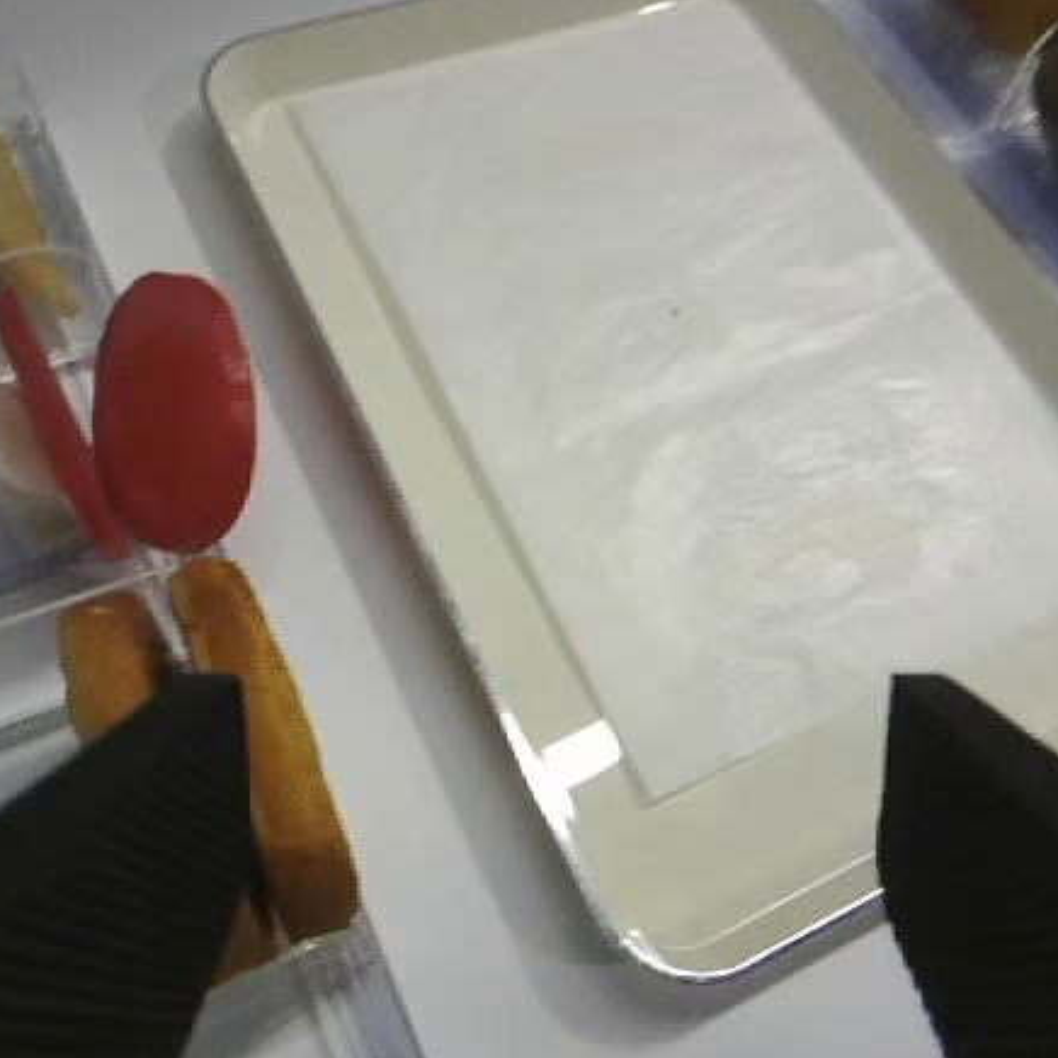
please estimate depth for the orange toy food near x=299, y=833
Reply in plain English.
Close to 25.2 cm.
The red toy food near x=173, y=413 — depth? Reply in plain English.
Around 33.7 cm.
